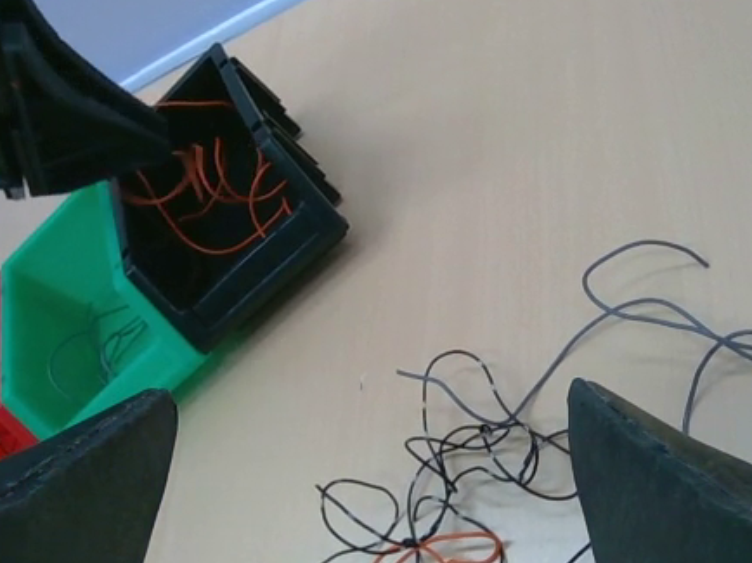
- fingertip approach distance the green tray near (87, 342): 9.0 in
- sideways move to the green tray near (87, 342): left by 8.7 in
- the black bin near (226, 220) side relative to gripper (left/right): left
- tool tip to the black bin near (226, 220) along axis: 11.6 in
